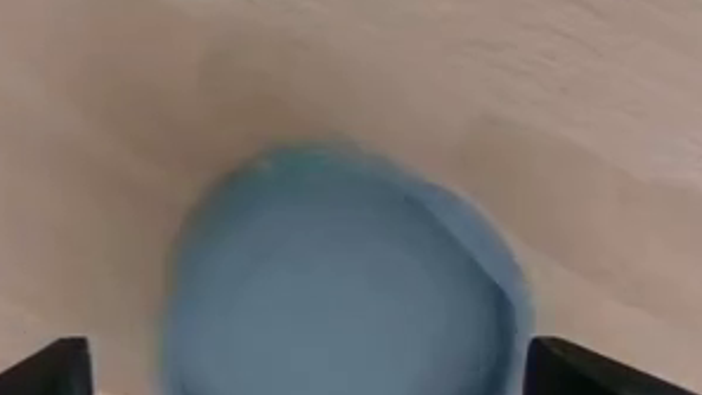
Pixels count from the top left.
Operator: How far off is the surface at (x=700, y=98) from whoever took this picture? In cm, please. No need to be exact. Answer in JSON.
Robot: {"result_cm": 17}
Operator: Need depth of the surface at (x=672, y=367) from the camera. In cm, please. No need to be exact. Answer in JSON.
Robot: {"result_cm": 18}
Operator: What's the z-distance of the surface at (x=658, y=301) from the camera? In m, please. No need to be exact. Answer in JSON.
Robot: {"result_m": 0.18}
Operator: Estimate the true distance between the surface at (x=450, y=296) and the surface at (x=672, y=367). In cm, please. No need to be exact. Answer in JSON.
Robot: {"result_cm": 7}
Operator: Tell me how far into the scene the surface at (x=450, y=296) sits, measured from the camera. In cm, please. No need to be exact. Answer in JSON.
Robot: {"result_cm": 15}
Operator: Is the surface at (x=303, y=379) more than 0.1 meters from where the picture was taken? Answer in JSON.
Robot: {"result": true}
